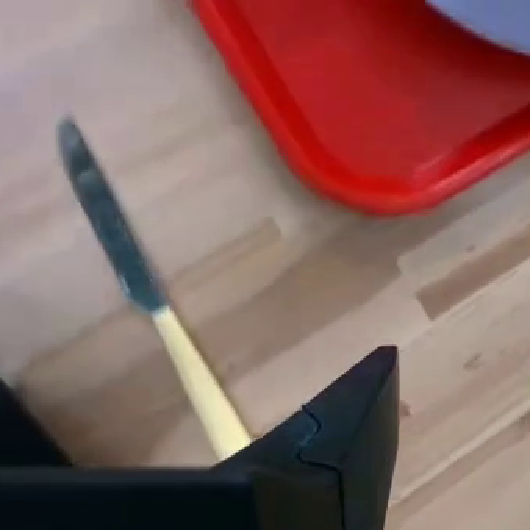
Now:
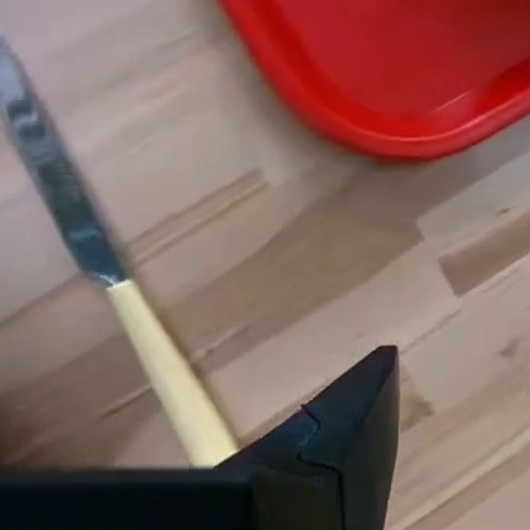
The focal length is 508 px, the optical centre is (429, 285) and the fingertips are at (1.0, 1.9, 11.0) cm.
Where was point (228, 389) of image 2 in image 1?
[244, 396]
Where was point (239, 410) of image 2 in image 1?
[253, 413]
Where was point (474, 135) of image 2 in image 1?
[445, 191]
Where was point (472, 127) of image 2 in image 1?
[444, 185]
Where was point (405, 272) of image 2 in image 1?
[388, 301]
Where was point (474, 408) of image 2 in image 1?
[445, 410]
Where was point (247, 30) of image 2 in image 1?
[264, 111]
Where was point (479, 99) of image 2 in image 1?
[448, 163]
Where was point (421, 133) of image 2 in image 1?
[401, 192]
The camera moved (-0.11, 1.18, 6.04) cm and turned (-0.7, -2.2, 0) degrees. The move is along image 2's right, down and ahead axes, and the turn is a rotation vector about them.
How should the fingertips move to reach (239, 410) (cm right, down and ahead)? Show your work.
Same point in image 1: (253, 413)
Lens distortion: small
Without the rotation = (253, 413) rotated by (0.7, 2.2, 0) degrees = (275, 405)
Disparity in x = 275 - 239 = 36 px
Pixels from centre = 275 - 429 = -154 px
Depth = (focal length * move right - pixels from centre * move ahead) / disparity = (508 * (-0.11) - (-154) * 6.04) / 36 = (-55.88 - (-930.16)) / 36 = 874.28 / 36 = 24.3 cm
Right of the camera = (x - centre x) * depth / focal length = (239 - 429) * 24.3 / 508 = -9.1 cm
Down from the camera = (y - centre y) * depth / focal length = (410 - 285) * 24.3 / 508 = 6.0 cm
Offset = (right, down, depth) - fingertips = (-9.1, 6.0, 24.3) - (1.0, 1.9, 11.0) = (-10.1, 4.1, 13.3) cm
Would closing now pinch that exact spot? no
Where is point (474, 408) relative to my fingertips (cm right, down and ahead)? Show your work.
Same point in image 1: (445, 410)
Lens distortion: small, but the parallax is too slight for a reliable depth
Depth by eye ≈ 26.2 cm
Right of the camera = (x - centre x) * depth / focal length = (474 - 429) * 26.2 / 508 = 2.3 cm
Down from the camera = (y - centre y) * depth / focal length = (408 - 285) * 26.2 / 508 = 6.3 cm
Offset = (right, down, depth) - fingertips = (2.3, 6.3, 26.2) - (1.0, 1.9, 11.0) = (1.3, 4.4, 15.2) cm
Would closing now pinch that exact spot? no
